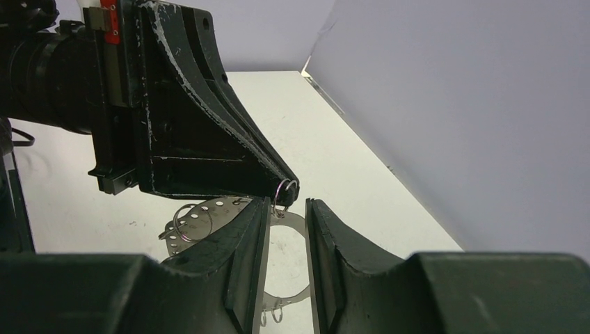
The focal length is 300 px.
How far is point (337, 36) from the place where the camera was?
0.865 metres

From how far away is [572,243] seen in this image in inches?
22.02

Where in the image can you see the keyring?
[209, 210]

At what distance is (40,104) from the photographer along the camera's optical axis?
0.542 feet

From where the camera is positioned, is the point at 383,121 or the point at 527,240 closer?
the point at 527,240

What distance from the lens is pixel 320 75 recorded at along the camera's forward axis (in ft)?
3.119

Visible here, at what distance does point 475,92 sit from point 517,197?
231 mm

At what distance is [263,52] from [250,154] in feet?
2.446

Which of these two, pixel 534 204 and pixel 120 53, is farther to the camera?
pixel 534 204

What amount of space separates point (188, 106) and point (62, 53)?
0.073 meters

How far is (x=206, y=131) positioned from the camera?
0.533 feet

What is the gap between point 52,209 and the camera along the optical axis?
1.304ft

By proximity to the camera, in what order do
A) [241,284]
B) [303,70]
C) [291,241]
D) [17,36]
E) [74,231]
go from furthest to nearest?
[303,70] > [291,241] > [74,231] > [17,36] > [241,284]

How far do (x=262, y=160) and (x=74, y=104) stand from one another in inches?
4.12

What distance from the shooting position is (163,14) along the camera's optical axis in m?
0.137

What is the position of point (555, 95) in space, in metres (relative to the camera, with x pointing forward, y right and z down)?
(0.530, 0.467, -0.126)

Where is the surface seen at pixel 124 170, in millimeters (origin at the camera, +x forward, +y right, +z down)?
(161, -90, 2)

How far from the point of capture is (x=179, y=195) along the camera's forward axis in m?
0.171
